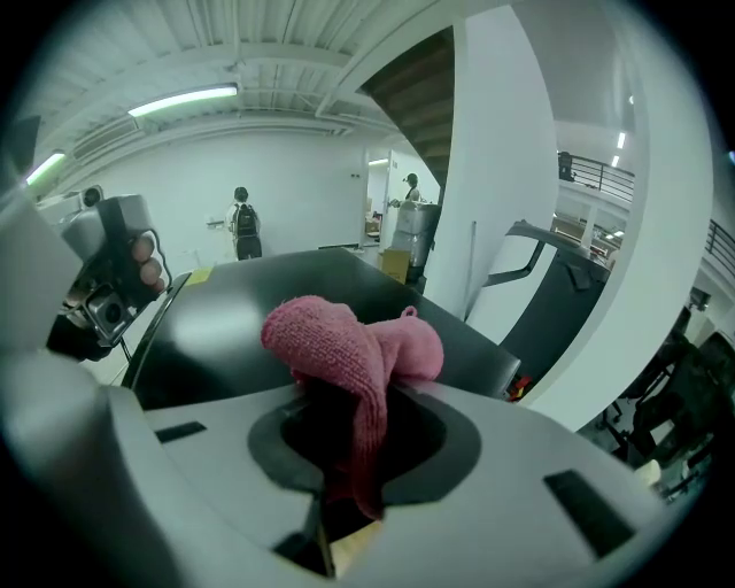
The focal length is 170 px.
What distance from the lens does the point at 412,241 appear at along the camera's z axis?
226.3 cm

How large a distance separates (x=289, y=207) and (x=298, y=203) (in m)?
0.16

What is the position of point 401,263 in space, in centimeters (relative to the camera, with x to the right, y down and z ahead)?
(46.4, -34.4, 216.5)

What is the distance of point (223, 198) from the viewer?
87.46 inches

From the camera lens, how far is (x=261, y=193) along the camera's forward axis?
2515 mm

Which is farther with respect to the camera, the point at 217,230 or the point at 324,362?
the point at 217,230

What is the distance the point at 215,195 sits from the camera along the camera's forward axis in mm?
2130

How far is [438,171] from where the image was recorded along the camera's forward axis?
2.29 meters

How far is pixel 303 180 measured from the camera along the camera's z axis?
2.77 m

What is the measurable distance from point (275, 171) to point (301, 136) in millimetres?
799

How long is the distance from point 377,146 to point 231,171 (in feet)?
9.38

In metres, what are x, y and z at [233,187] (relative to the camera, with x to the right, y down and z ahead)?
(-2.199, -1.726, 2.241)

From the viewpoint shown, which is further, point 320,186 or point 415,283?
point 320,186

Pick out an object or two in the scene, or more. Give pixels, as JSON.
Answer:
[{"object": "cloth", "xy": [334, 339]}]

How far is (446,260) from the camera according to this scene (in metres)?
1.06

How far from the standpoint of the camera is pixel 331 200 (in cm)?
319.0

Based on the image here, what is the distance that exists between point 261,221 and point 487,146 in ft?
10.82

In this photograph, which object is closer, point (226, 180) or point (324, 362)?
point (324, 362)
